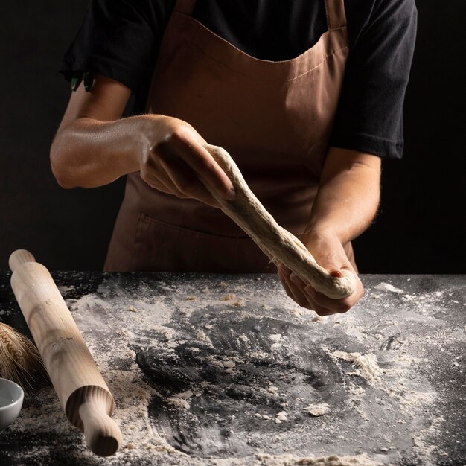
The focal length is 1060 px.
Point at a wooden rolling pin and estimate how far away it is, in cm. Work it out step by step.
Position in the image: (65, 353)
Edges: (16, 251), (112, 453)
Span in pixels = √((112 − 16)² + (453 − 251)²) = 224 px
Physical span ≈ 31.3 cm
Distance from the camera = focal length × physical span ÷ span in pixels = 1060 × 31.3 ÷ 224 = 148.1 cm
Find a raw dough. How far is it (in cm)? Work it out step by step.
Position in the image: (274, 232)
Edges: (204, 144), (338, 296)
Span in pixels = √((338 − 204)² + (296 − 144)²) = 203 px
Physical span ≈ 29.4 cm
Distance from the camera = focal length × physical span ÷ span in pixels = 1060 × 29.4 ÷ 203 = 153.5 cm
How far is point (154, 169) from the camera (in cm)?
153.6
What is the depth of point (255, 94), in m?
1.983
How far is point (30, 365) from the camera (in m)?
1.538
